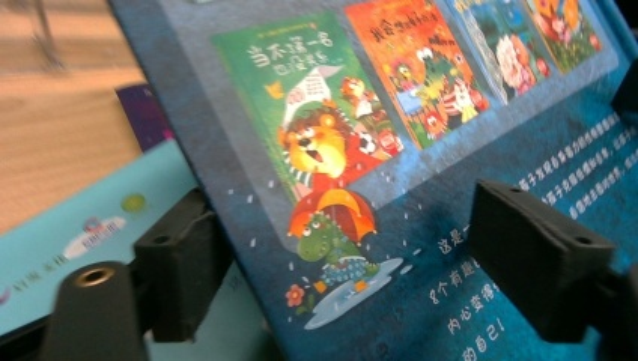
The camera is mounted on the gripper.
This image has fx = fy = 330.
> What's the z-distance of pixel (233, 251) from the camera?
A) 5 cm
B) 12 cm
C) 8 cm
C)
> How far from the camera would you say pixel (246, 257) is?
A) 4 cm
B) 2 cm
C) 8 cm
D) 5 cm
C)
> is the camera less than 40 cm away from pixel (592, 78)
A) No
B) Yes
B)
